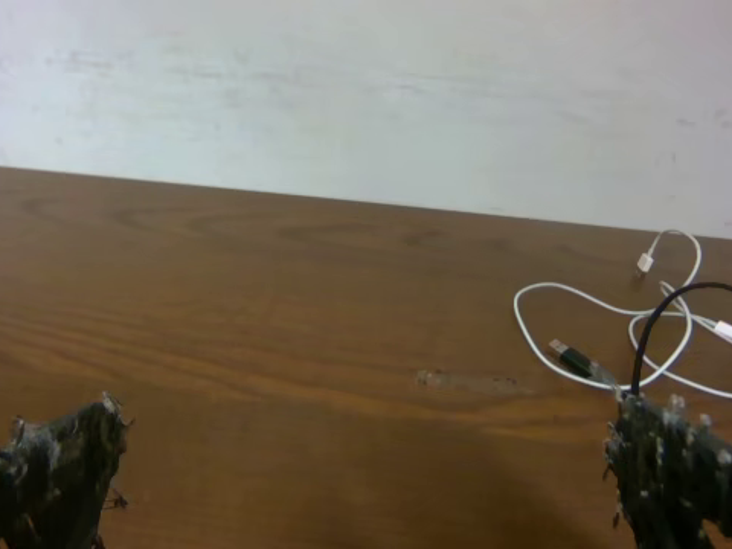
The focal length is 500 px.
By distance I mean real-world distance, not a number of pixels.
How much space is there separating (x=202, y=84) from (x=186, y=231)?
0.183 meters

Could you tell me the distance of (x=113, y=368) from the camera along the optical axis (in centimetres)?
34.5

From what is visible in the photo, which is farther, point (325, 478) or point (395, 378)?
point (395, 378)

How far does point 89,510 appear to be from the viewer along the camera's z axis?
8.8 cm

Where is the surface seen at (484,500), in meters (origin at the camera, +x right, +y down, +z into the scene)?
(0.066, 0.127, 0.278)

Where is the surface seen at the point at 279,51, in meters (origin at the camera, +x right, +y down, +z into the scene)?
(-0.097, -0.250, 0.548)

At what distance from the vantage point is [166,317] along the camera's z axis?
0.399 metres

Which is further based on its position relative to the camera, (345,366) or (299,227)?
(299,227)

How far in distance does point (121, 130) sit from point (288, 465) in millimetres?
513

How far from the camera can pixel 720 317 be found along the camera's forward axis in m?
0.451

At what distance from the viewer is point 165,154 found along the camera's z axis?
62.4cm

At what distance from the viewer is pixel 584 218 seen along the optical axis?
0.606 meters

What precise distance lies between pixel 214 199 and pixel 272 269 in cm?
18.7

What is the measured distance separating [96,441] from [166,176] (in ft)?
1.997

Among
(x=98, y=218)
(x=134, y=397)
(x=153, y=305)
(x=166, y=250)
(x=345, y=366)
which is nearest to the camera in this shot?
(x=134, y=397)

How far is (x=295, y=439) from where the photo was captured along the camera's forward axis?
304 mm

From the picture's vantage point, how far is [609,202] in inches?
23.34
